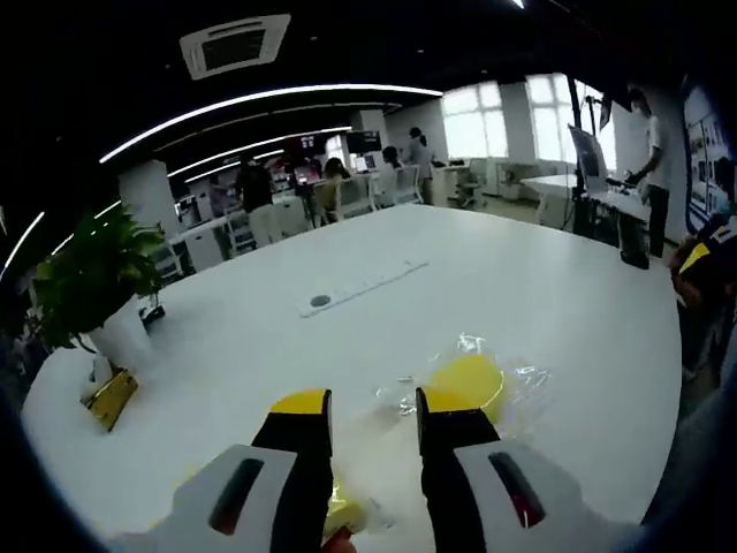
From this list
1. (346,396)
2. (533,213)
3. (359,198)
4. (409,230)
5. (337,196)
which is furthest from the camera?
(533,213)

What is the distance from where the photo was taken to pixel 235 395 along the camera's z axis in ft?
0.854

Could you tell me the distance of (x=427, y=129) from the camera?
207.48 inches

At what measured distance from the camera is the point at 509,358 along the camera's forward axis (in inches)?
10.01

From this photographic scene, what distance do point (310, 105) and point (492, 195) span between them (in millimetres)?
4470

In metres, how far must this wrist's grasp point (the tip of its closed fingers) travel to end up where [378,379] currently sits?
0.162

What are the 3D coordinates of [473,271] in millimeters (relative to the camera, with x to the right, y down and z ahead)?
(204, -11, 465)

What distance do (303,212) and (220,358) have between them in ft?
9.748

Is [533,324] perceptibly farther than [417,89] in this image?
No

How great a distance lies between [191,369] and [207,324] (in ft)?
0.487

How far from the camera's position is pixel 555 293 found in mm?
341

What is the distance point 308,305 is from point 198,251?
274.7 centimetres

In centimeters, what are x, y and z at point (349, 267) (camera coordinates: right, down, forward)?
(-5.6, -2.1, 57.6)

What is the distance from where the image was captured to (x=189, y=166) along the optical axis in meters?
4.170

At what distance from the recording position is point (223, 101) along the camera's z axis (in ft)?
7.972

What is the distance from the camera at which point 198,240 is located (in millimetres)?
2323

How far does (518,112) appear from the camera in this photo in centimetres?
334.3

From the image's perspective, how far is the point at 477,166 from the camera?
4275mm

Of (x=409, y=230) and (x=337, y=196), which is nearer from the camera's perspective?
(x=409, y=230)

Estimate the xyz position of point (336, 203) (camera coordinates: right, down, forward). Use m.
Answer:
(-0.375, -0.757, 2.430)

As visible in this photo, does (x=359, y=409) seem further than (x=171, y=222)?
No

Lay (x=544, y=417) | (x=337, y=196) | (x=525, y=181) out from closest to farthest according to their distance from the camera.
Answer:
(x=544, y=417) → (x=525, y=181) → (x=337, y=196)

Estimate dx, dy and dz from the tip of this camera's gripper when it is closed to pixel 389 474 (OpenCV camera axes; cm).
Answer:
(1.7, 12.4, 3.9)

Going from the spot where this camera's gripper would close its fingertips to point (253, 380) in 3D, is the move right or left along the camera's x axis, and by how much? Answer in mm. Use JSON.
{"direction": "left", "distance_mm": 162}

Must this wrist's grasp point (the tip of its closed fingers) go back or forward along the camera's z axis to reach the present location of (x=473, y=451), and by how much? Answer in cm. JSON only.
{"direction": "back", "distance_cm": 7.1}

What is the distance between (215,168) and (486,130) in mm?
6263

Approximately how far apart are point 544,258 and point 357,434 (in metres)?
0.518
